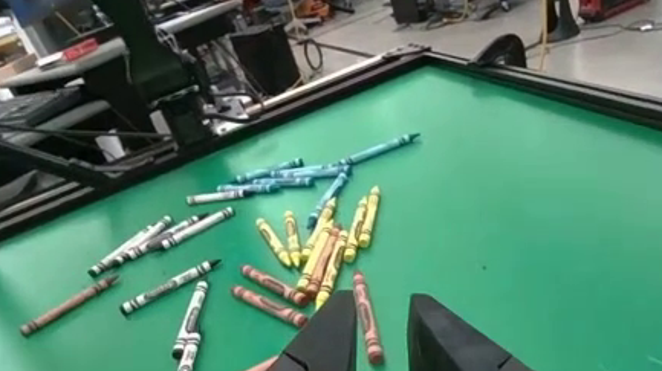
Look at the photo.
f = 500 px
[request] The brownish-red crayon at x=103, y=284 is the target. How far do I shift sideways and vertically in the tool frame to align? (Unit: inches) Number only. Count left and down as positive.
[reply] (9.2, 6.1)
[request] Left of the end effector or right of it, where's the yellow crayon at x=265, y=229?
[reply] left
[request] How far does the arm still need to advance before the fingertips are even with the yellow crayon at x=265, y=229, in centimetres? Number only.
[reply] 34.6
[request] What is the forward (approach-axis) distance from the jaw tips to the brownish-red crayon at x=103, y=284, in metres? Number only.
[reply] 0.332
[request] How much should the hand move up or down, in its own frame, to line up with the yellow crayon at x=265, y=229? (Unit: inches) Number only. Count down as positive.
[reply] 4.1
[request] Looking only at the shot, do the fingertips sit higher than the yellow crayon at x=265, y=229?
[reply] no
